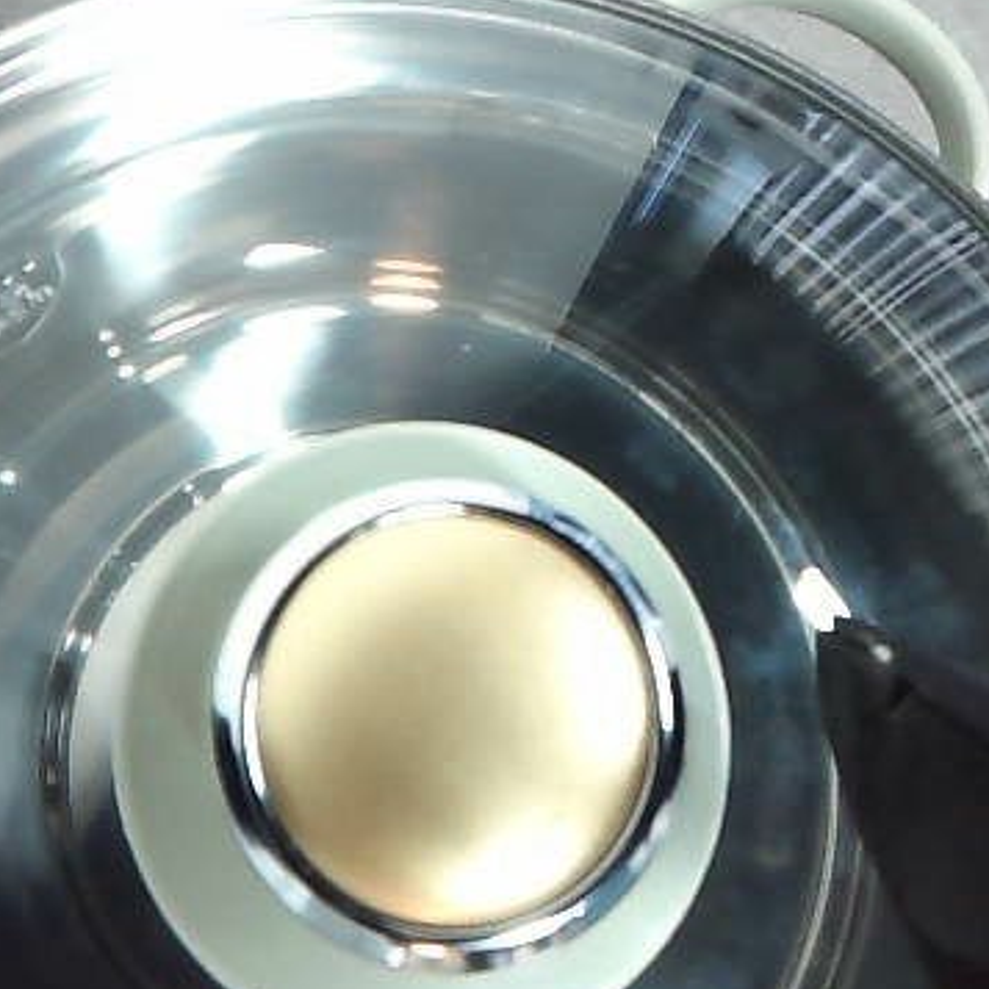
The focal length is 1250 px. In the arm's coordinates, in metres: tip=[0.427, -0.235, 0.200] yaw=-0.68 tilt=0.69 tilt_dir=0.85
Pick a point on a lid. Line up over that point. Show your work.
Lid: pixel (239, 267)
Spot straight below the gripper: (396, 663)
Offset right in the image ≈ -0.026 m
Offset up in the image ≈ 0.083 m
Image right, in the arm's axes = (cos(yaw), sin(yaw)) = (cos(-0.68), sin(-0.68)) = (0.778, -0.629)
Image up, in the arm's axes = (-sin(yaw), cos(yaw)) = (0.629, 0.778)
Move = offset right × image right + offset up × image up = -0.026 × (0.778, -0.629) + 0.083 × (0.629, 0.778) = (0.032, 0.081) m
Goal = tip + move = (0.427, -0.235) + (0.032, 0.081) = (0.459, -0.154) m
Length of the move = √(0.032² + 0.081²) = 0.087 m
Already lined up (within 0.02 m)? 0.087 ≥ 0.02, so no
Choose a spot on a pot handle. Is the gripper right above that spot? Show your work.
Pot handle: pixel (854, 4)
Spot straight below the gripper: (396, 663)
Offset right in the image ≈ 0.088 m
Offset up in the image ≈ 0.129 m
Image right, in the arm's axes = (cos(yaw), sin(yaw)) = (cos(-0.68), sin(-0.68)) = (0.778, -0.629)
Image up, in the arm's axes = (-sin(yaw), cos(yaw)) = (0.629, 0.778)
Move = offset right × image right + offset up × image up = 0.088 × (0.778, -0.629) + 0.129 × (0.629, 0.778) = (0.150, 0.045) m
Goal = tip + move = (0.427, -0.235) + (0.150, 0.045) = (0.577, -0.190) m
Length of the move = √(0.150² + 0.045²) = 0.157 m
Lined up (within 0.02 m)? 0.157 ≥ 0.02, so no
